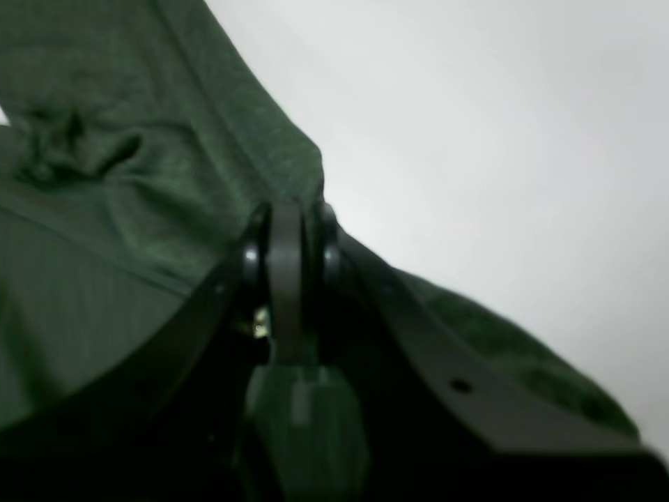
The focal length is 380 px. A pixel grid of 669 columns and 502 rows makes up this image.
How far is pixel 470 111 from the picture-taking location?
0.175 m

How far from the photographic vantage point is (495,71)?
179 millimetres

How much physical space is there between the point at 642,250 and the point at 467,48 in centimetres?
11.8

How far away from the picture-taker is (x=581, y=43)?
182 mm

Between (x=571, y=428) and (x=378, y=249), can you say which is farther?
(x=378, y=249)

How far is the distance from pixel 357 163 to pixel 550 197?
85 mm

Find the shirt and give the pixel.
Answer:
[52,243]

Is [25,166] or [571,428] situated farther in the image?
[25,166]

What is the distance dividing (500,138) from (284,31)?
112 mm

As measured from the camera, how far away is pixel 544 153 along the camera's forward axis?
0.172 meters

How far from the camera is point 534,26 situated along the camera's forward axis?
184 mm

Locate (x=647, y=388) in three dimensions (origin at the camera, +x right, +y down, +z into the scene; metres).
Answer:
(0.124, 0.055, 0.155)

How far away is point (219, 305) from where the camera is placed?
79mm

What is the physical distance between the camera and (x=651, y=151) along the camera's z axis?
0.173m

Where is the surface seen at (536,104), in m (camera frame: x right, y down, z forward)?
(0.091, -0.066, 0.176)

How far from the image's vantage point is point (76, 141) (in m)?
0.159

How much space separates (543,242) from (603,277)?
2.8 centimetres
